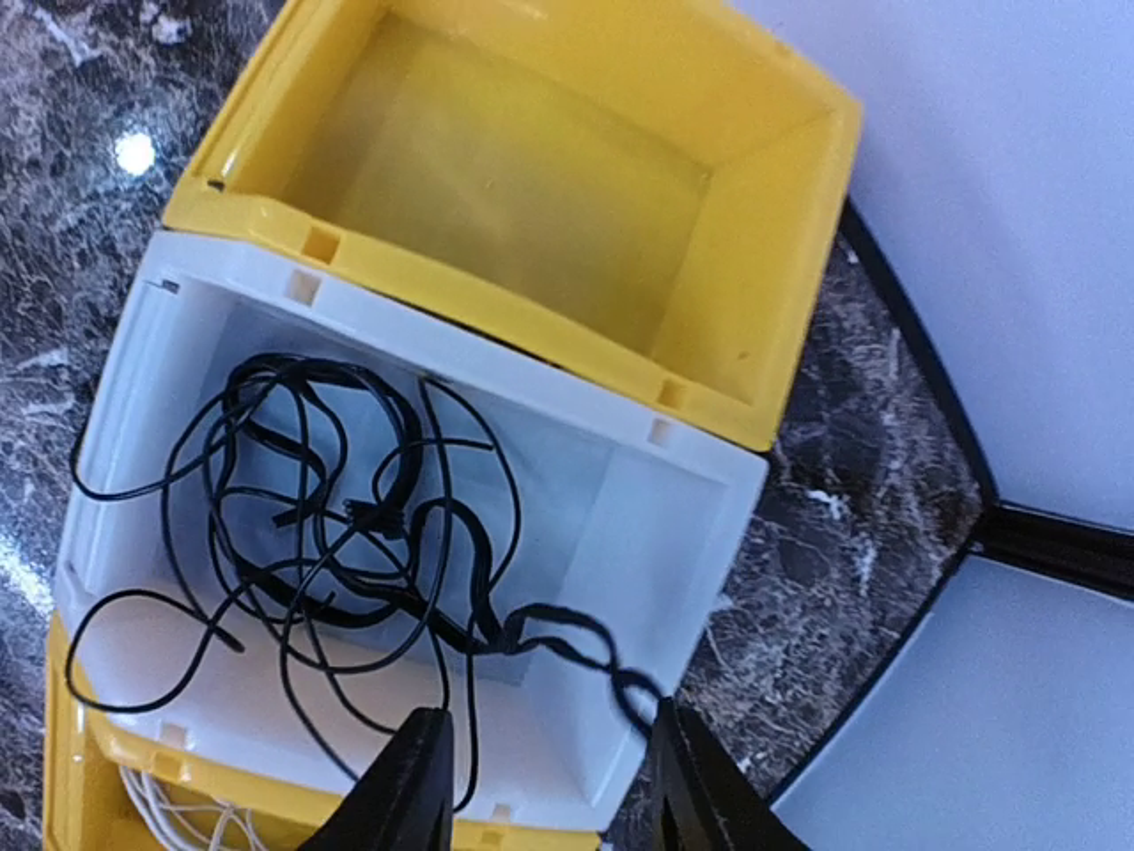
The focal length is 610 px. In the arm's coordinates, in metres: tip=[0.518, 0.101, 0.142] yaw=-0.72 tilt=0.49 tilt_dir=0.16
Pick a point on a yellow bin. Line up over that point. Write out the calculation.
Yellow bin: pixel (71, 745)
Spot straight below the gripper: (445, 557)
Offset right in the picture: about -0.134 m
Offset up in the picture: about -0.050 m
Picture right, in the arm's axes = (cos(yaw), sin(yaw)) = (cos(-0.72), sin(-0.72)) = (0.752, -0.659)
Picture up, in the arm's axes = (-sin(yaw), cos(yaw)) = (0.659, 0.752)
Move = offset right * picture right + offset up * picture up = -0.134 * (0.752, -0.659) + (-0.050) * (0.659, 0.752) = (-0.134, 0.051) m
Goal = tip + move = (0.518, 0.101) + (-0.134, 0.051) = (0.384, 0.152) m
Distance to move = sqrt((-0.134)^2 + 0.051^2) = 0.143 m
Lined up to begin with (within 0.02 m)? 0.143 >= 0.02, so no
